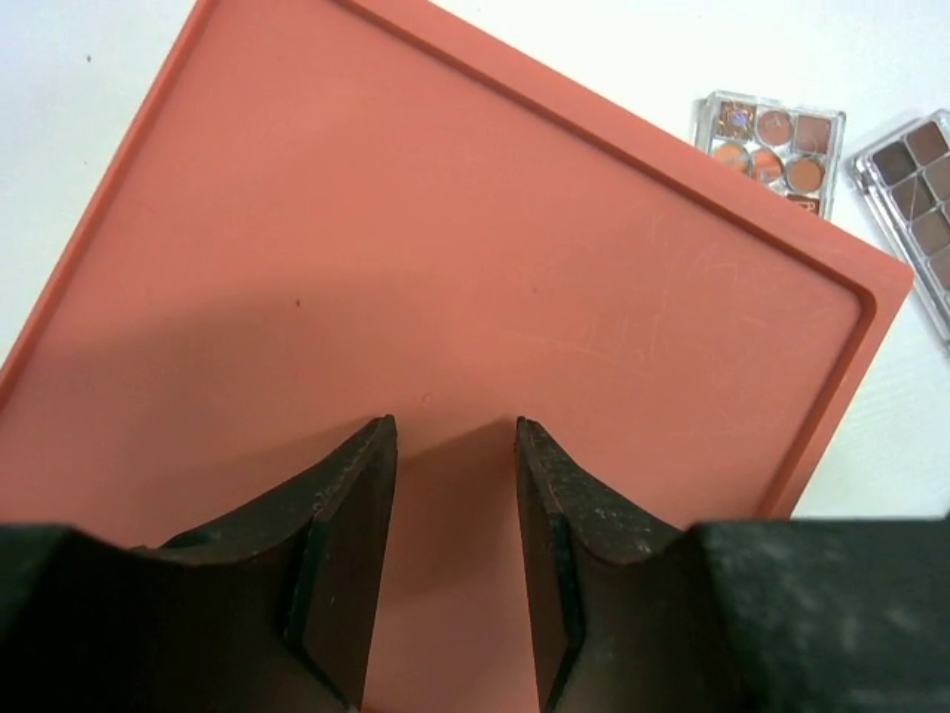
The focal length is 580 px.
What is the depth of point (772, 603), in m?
0.032
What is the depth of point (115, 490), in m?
0.153
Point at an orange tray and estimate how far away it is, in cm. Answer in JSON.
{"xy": [361, 214], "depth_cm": 15.0}
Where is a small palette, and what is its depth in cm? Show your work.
Pixel: (783, 144)
Opposite edges: (696, 140), (837, 165)
Apparent span = sqrt((837 - 696)**2 + (165 - 140)**2) = 143 px
True span ~ 7.6 cm
Depth = focal length * true span / apparent span = 580 * 7.6 / 143 = 30.8 cm
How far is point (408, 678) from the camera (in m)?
0.158
